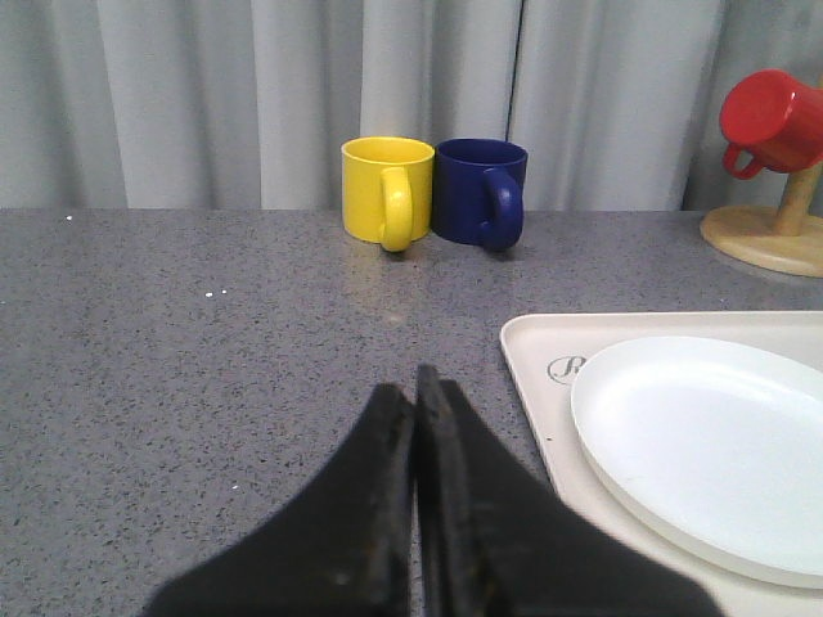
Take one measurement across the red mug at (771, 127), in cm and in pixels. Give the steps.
Real size ≈ 8.3 cm
Edges: (771, 70), (771, 169)
Apparent size = 169 - 70 = 99 px
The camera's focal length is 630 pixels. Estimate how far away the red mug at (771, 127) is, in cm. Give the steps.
Distance from the camera = focal length · real size / apparent size = 630 · 8.3 / 99 = 52.8 cm
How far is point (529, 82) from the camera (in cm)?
61.8
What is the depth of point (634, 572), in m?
0.06
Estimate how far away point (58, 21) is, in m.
0.60
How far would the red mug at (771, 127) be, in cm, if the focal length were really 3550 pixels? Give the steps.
Distance from the camera = focal length · real size / apparent size = 3550 · 8.3 / 99 = 297.6 cm
